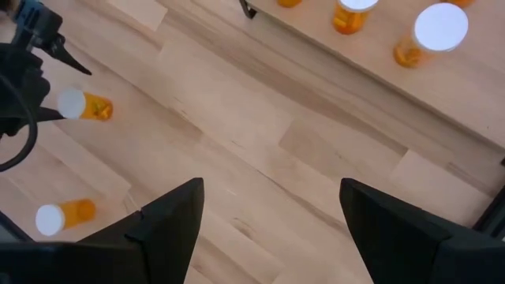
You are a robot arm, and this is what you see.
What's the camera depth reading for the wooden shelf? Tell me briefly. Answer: Depth: 29.0 centimeters.
